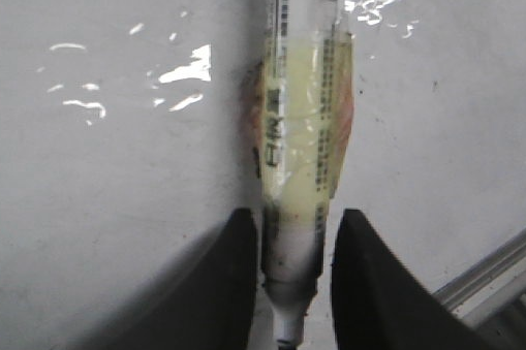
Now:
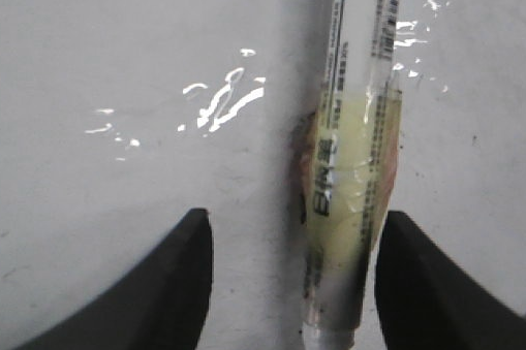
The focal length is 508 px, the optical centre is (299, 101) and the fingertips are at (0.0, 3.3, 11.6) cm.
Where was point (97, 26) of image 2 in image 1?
out of view
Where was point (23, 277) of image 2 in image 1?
out of view
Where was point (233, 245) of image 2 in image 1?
[183, 189]
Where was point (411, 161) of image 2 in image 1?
[371, 106]
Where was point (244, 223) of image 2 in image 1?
[196, 167]
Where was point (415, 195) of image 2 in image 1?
[375, 141]
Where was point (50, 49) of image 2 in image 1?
out of view
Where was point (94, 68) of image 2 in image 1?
out of view
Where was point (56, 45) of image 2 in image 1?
out of view
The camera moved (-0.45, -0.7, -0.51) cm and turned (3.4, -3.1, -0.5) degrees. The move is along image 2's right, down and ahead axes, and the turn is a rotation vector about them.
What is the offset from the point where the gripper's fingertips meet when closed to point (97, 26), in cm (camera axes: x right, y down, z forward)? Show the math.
In image 1: out of view, so can't triangulate
Estimated depth ≈ 10.8 cm
Right of the camera = (x − centre x) × depth ÷ focal length = (97 − 299) × 10.8 ÷ 508 = -4.3 cm
Down from the camera = (y − centre y) × depth ÷ focal length = (26 − 101) × 10.8 ÷ 508 = -1.6 cm
Offset = (right, down, depth) − fingertips = (-4.3, -1.6, 10.8) − (0.0, 3.3, 11.6) = (-4.3, -4.9, -0.8) cm
Between the fingers? no
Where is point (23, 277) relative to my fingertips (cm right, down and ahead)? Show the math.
In image 1: out of view, so can't triangulate
Estimated depth ≈ 10.3 cm
Right of the camera = (x − centre x) × depth ÷ focal length = (23 − 299) × 10.3 ÷ 508 = -5.6 cm
Down from the camera = (y − centre y) × depth ÷ focal length = (277 − 101) × 10.3 ÷ 508 = 3.6 cm
Offset = (right, down, depth) − fingertips = (-5.6, 3.6, 10.3) − (0.0, 3.3, 11.6) = (-5.6, 0.3, -1.3) cm
Between the fingers? no
